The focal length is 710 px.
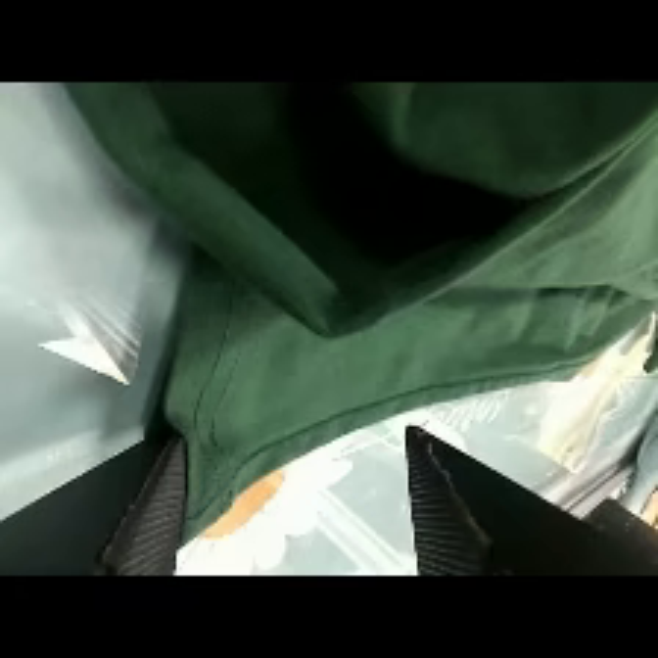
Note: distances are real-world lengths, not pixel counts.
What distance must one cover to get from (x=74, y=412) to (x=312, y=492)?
124 mm

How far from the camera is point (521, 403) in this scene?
384 millimetres

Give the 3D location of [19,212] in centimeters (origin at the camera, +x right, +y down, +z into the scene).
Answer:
(-4.9, -2.2, 11.9)

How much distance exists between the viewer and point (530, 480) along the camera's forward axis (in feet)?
1.631

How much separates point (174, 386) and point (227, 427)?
26mm

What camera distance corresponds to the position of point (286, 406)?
0.201 metres

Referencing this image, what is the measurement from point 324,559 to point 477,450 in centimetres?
11.6

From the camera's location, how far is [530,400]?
395mm

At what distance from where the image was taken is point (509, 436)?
1.320 ft

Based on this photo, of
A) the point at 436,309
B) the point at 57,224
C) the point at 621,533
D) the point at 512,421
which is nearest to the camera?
the point at 57,224

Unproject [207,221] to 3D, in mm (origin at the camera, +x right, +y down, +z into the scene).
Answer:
(-19, -22, 132)

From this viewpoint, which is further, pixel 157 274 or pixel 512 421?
pixel 512 421

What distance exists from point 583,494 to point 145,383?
0.612m

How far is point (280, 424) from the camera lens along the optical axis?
203 millimetres

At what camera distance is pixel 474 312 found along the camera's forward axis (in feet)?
0.830

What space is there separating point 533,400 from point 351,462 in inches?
6.78

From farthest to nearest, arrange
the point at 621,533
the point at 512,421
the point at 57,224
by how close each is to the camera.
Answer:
the point at 621,533 → the point at 512,421 → the point at 57,224

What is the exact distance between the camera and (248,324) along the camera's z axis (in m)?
0.171

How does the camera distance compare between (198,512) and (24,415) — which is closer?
(24,415)

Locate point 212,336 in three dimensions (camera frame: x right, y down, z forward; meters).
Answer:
(-0.022, -0.001, 0.166)

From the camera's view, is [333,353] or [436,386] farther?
[436,386]

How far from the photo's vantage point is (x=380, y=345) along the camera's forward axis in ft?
0.730

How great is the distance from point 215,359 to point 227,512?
0.070 metres
